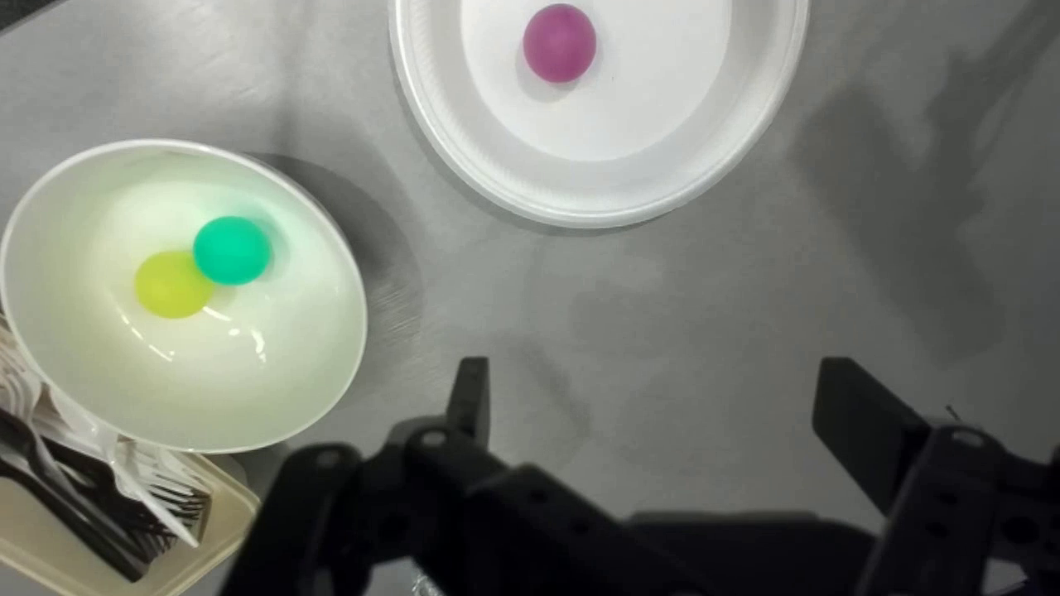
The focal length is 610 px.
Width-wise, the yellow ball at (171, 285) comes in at 1.4 in.
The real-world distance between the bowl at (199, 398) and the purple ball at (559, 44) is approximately 11.5 in.
